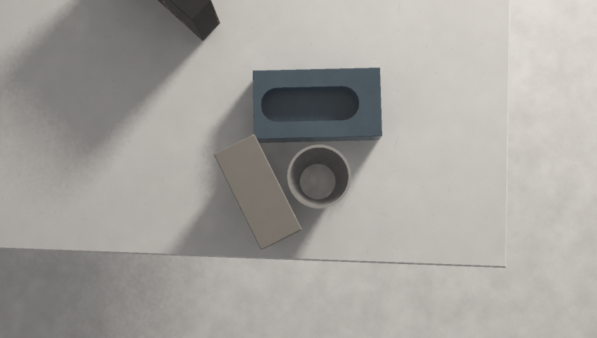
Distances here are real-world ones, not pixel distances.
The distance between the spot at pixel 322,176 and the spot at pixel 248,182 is 0.20 m.
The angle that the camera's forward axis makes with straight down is 5°.
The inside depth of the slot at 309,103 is 0.02 m.
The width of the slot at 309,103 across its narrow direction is 0.04 m.
